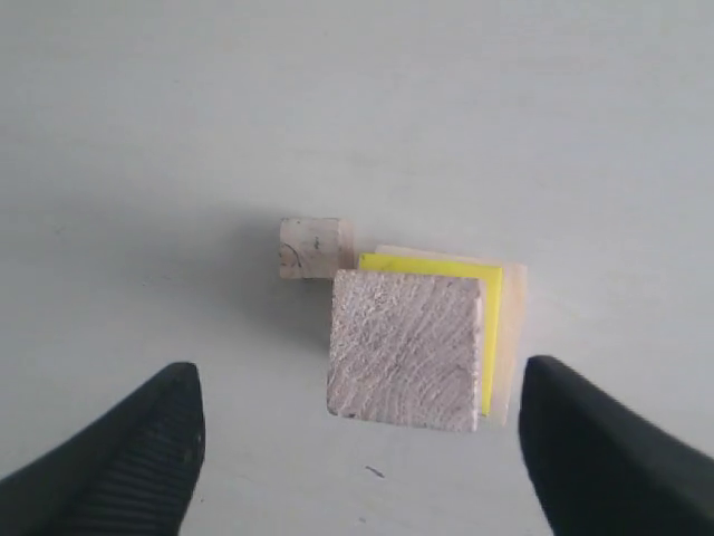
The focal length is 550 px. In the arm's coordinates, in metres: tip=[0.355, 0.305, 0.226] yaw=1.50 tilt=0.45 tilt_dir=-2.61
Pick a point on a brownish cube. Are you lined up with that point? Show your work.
Brownish cube: at (408, 348)
Going straight down, the gripper lands at: (404, 352)
Error right in the image ≈ 0.001 m
Error up in the image ≈ 0.001 m
Image right, in the arm's axes = (cos(yaw), sin(yaw)) = (cos(1.50), sin(1.50)) = (0.071, 0.997)
Image up, in the arm's axes = (-sin(yaw), cos(yaw)) = (-0.997, 0.071)
Move = error right · image right + error up · image up = 0.001 · (0.071, 0.997) + 0.001 · (-0.997, 0.071) = (-0.001, 0.001) m
New position = tip + move = (0.355, 0.305) + (-0.001, 0.001) = (0.354, 0.306) m
Distance to move = √((-0.001)² + 0.001²) = 0.001 m
Lined up (within 0.02 m)? 0.001 < 0.02, so yes
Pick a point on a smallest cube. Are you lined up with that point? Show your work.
Smallest cube: at (315, 246)
Going straight down, the gripper lands at: (404, 352)
Error right in the image ≈ -0.083 m
Error up in the image ≈ 0.034 m
Image right, in the arm's axes = (cos(yaw), sin(yaw)) = (cos(1.50), sin(1.50)) = (0.071, 0.997)
Image up, in the arm's axes = (-sin(yaw), cos(yaw)) = (-0.997, 0.071)
Move = error right · image right + error up · image up = -0.083 · (0.071, 0.997) + 0.034 · (-0.997, 0.071) = (-0.040, -0.080) m
New position = tip + move = (0.355, 0.305) + (-0.040, -0.080) = (0.315, 0.225) m
Distance to move = √((-0.040)² + (-0.080)²) = 0.089 m
Lined up (within 0.02 m)? 0.089 ≥ 0.02, so no
